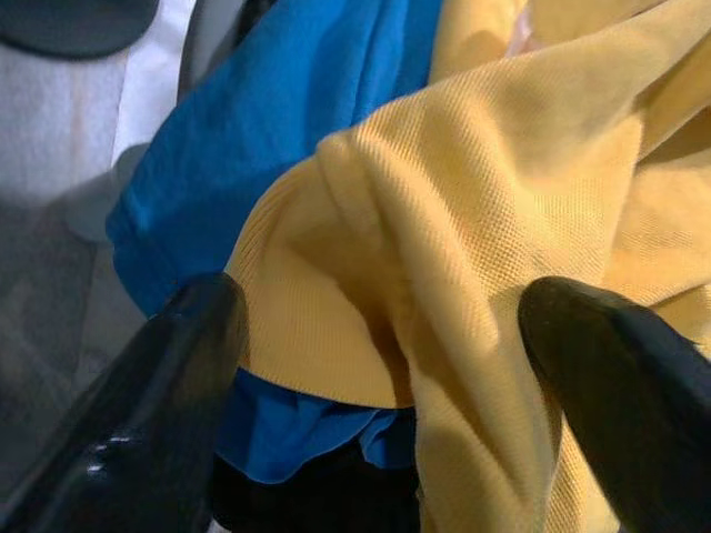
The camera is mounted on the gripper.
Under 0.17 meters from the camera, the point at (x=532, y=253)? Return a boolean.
true
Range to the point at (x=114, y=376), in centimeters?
6.4 centimeters
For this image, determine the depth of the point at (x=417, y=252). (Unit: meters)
0.092 meters
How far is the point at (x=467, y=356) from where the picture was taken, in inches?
3.5 inches
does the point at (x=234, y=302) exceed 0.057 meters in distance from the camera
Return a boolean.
true
